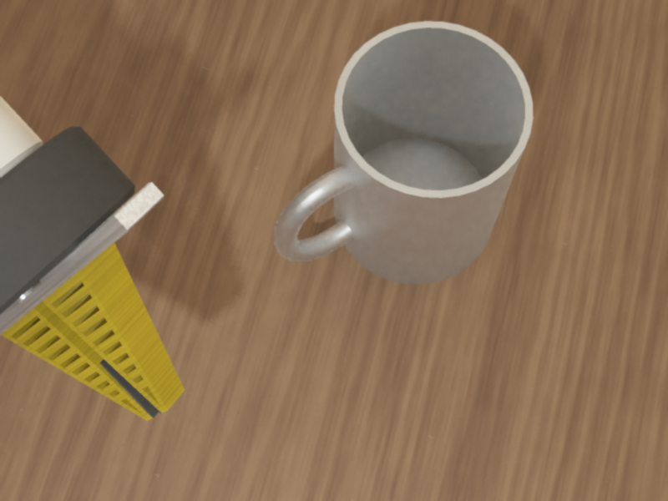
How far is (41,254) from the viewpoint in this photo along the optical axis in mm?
295

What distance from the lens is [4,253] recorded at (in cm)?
29.2

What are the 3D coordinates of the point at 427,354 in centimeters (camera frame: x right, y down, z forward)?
(4.3, 4.8, 47.9)

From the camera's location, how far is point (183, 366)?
0.48 meters

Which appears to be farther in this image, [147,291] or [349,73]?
[147,291]

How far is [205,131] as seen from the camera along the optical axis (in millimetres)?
519

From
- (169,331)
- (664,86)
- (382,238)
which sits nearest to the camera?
(382,238)

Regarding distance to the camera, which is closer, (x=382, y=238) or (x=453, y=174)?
(x=382, y=238)

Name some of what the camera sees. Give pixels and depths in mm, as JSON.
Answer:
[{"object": "mug", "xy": [422, 138], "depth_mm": 512}]

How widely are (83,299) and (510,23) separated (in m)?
0.30

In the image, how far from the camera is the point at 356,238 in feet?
1.54

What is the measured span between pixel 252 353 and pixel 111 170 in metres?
0.17

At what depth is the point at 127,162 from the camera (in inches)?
20.19

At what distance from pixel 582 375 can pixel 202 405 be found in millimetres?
175

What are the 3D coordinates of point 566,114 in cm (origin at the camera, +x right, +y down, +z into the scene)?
(11.8, -6.9, 52.2)

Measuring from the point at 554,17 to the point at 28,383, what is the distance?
1.058 ft

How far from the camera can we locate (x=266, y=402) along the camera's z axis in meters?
0.47

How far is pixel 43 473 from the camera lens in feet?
1.51
